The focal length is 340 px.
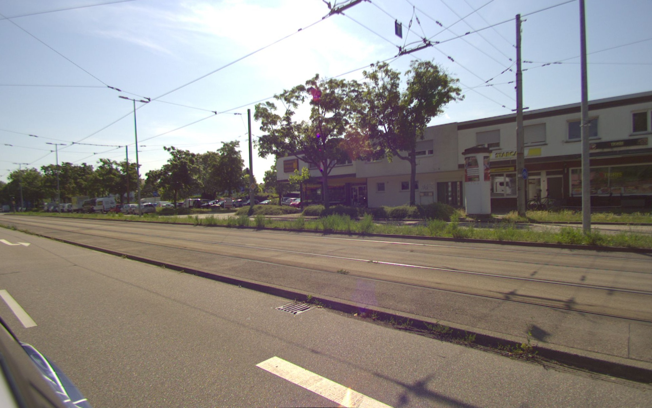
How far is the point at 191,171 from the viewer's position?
4412cm

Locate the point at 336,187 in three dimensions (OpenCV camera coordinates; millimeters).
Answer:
(1718, -1716, 38240)

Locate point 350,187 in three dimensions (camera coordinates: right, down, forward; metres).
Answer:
(3.27, -1.70, 37.43)

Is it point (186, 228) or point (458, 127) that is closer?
point (186, 228)

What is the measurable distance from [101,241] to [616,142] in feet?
94.4

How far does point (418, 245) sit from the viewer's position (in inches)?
389

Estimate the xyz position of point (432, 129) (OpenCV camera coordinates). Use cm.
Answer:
(943, -599, 2856)

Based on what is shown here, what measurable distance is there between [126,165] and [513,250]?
6186 centimetres

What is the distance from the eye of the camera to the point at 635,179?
2552cm

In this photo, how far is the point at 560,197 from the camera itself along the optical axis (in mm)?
25301

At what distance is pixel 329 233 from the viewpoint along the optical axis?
1372 cm

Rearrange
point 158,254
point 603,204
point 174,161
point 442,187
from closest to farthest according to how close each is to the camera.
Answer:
point 158,254 < point 603,204 < point 442,187 < point 174,161

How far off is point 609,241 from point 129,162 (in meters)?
68.2

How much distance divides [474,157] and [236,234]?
559 inches

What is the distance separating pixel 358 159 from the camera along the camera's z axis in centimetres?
2887

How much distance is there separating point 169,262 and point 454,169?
79.5 ft

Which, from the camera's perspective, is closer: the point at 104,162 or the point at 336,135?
the point at 336,135

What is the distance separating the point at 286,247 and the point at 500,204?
22.7 meters

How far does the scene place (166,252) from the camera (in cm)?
1051

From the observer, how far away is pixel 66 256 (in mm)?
10694

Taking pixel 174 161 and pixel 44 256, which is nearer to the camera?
pixel 44 256

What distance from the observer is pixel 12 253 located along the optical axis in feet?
38.2

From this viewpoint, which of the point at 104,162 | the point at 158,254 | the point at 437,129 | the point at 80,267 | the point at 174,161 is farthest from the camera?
the point at 104,162
